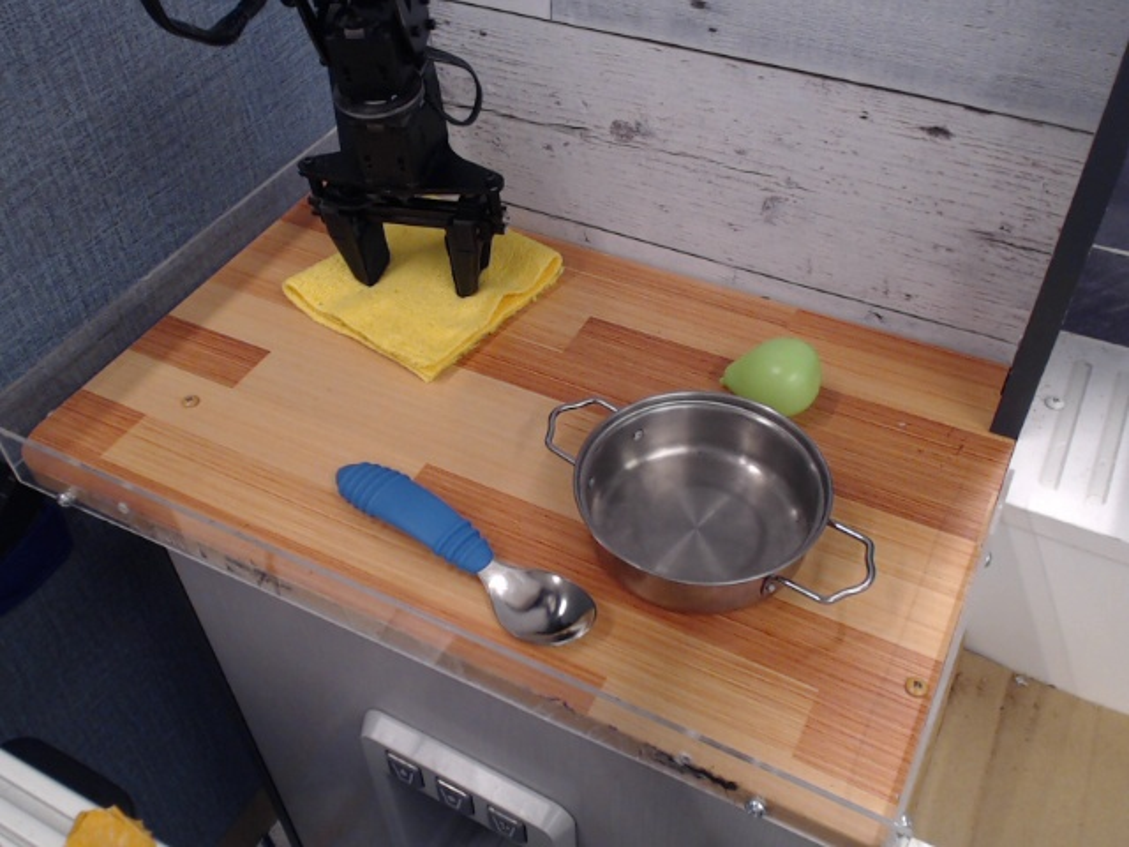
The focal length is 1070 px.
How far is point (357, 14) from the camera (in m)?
0.454
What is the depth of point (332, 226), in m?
0.534
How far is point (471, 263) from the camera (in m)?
0.529
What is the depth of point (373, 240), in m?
0.558
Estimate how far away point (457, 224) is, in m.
0.510
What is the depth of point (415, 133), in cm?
49.1
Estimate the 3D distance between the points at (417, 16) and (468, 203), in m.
0.088
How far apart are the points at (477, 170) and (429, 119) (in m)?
0.032
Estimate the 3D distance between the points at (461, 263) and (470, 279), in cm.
1.1
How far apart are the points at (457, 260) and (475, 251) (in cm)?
1.2
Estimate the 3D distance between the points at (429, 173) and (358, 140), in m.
0.037
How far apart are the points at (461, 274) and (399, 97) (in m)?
0.099
